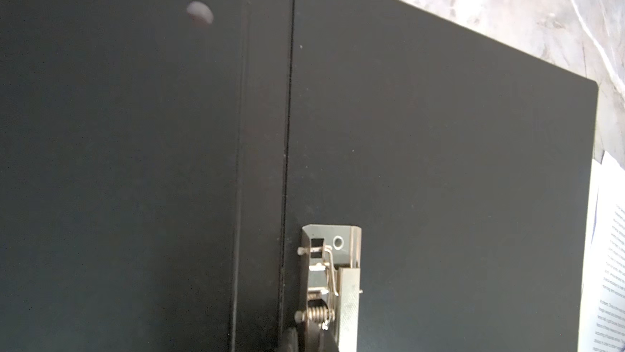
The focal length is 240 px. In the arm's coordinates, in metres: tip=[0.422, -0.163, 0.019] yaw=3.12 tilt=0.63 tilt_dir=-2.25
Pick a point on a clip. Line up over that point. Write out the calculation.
Clip: pixel (333, 275)
Spot straight below the gripper: (305, 345)
Offset right in the image ≈ 0.009 m
Offset up in the image ≈ 0.026 m
Image right, in the arm's axes = (cos(yaw), sin(yaw)) = (cos(3.12), sin(3.12)) = (-1.000, 0.022)
Image up, in the arm's axes = (-sin(yaw), cos(yaw)) = (-0.022, -1.000)
Move = offset right * image right + offset up * image up = 0.009 * (-1.000, 0.022) + 0.026 * (-0.022, -1.000) = (-0.010, -0.026) m
New position = tip + move = (0.422, -0.163) + (-0.010, -0.026) = (0.412, -0.189) m
Distance to move = sqrt((-0.010)^2 + (-0.026)^2) = 0.028 m
Already lined up (within 0.02 m)? 0.028 >= 0.02, so no
